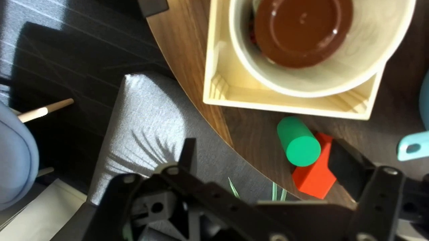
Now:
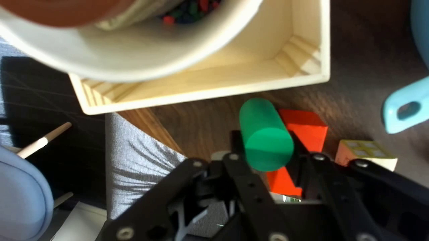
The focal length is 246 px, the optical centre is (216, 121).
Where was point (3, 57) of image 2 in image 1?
[27, 22]
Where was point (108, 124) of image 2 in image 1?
[117, 110]
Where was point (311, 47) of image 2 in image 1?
[362, 97]
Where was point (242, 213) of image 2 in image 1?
on the gripper
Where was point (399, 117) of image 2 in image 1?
[406, 151]
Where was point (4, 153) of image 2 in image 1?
[5, 113]
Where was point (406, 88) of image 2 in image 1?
[414, 134]
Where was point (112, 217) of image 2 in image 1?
[92, 200]
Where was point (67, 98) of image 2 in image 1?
[77, 76]
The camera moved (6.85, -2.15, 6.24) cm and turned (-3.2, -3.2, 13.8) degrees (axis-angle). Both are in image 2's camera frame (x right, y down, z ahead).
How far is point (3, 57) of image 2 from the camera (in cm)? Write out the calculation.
In image 1: (27, 22)
Lens distortion: small
With the camera's turn undone = (27, 22) rotated by (3.2, 3.2, -13.8) degrees = (26, 56)
Disparity in x = 26 - 3 = 23 px
Pixels from centre = 26 - 216 = -190 px
Depth = (focal length * move right - pixels from centre * move ahead) / disparity = (246 * 6.85 - (-190) * 6.24) / 23 = (1685.1 - (-1185.6)) / 23 = 2870.7 / 23 = 124.8 cm
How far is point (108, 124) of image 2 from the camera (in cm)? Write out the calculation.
In image 1: (117, 110)
Lens distortion: small
With the camera's turn undone = (117, 110) rotated by (3.2, 3.2, -13.8) degrees = (131, 119)
Disparity in x = 131 - 108 = 23 px
Pixels from centre = 131 - 216 = -85 px
Depth = (focal length * move right - pixels from centre * move ahead) / disparity = (246 * 6.85 - (-85) * 6.24) / 23 = (1685.1 - (-530.4)) / 23 = 2215.5 / 23 = 96.3 cm
